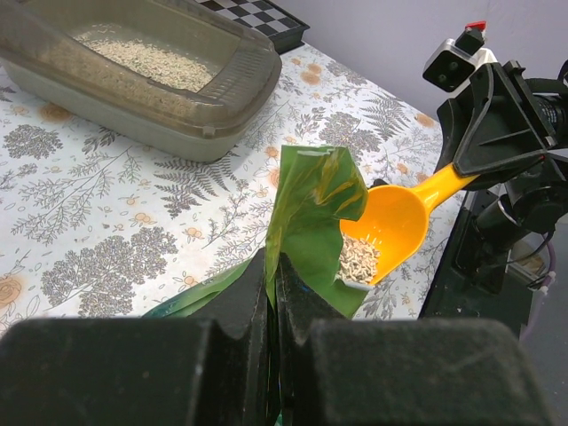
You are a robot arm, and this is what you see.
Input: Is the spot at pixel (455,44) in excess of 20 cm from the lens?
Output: yes
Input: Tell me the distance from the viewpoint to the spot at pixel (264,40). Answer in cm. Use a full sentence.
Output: The spot at pixel (264,40) is at a depth of 52.8 cm.
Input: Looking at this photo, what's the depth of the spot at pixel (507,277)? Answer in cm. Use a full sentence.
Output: The camera sees the spot at pixel (507,277) at a depth of 48.6 cm.
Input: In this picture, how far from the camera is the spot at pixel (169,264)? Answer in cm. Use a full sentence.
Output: The camera depth at the spot at pixel (169,264) is 37.0 cm.
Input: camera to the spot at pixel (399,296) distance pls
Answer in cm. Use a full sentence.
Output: From the lens, the spot at pixel (399,296) is about 42.2 cm away.
